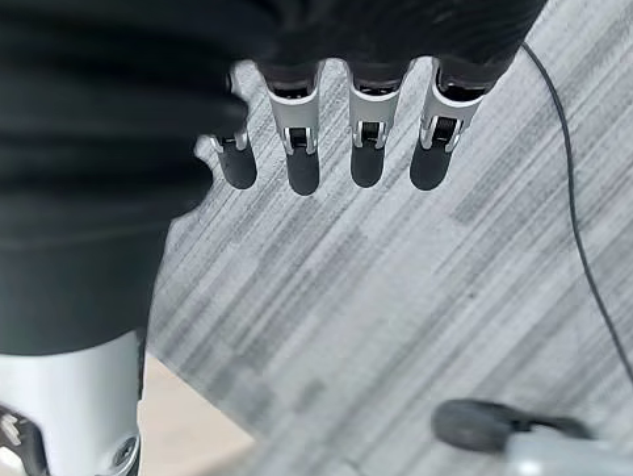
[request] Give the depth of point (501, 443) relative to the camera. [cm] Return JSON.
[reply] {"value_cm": 51.8}
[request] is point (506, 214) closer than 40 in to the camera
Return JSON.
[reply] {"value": true}
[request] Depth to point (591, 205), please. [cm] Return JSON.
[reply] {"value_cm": 54.4}
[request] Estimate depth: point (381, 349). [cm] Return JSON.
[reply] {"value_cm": 60.1}
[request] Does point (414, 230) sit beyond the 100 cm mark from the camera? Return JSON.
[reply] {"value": false}
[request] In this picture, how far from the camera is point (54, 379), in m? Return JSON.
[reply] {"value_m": 0.061}
